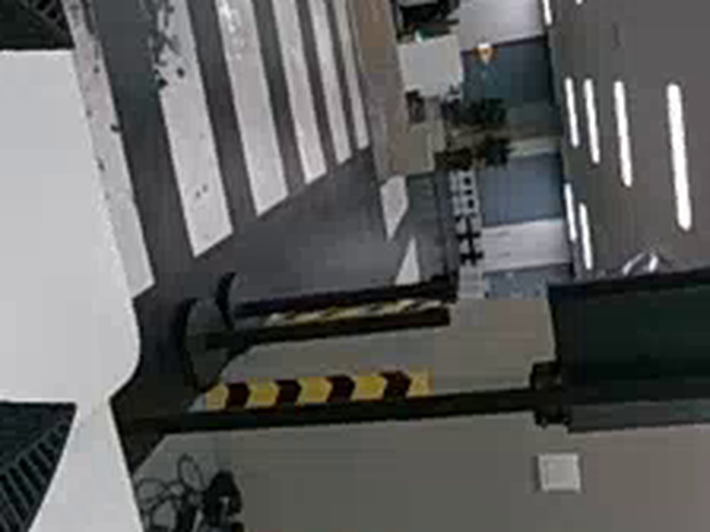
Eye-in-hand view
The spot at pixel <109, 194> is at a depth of 197.3 cm.
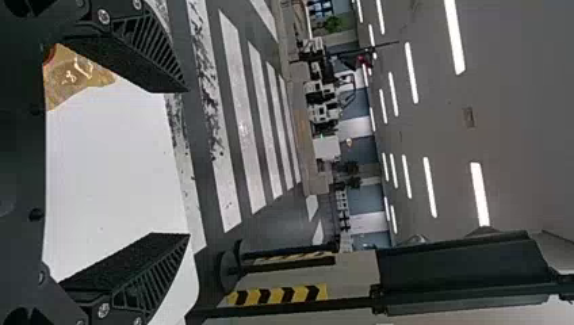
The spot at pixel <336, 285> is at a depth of 229.9 cm.
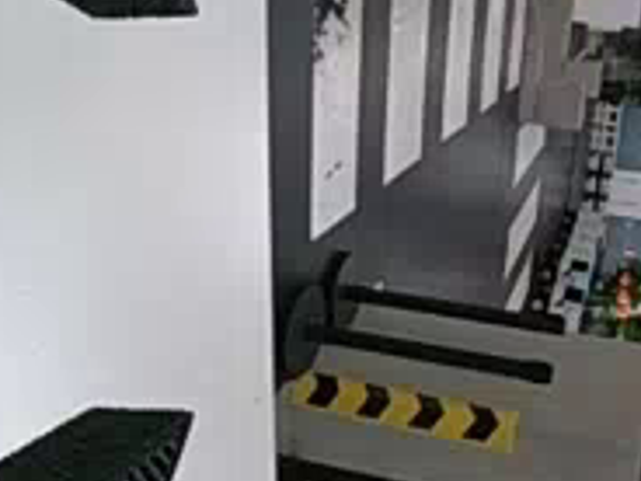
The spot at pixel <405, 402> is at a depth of 257.1 cm.
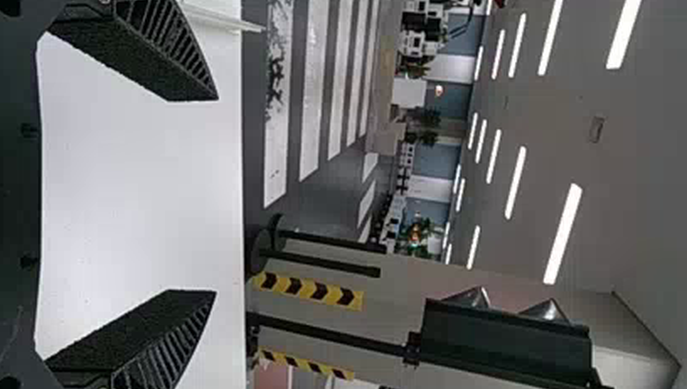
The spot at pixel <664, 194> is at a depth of 246.3 cm.
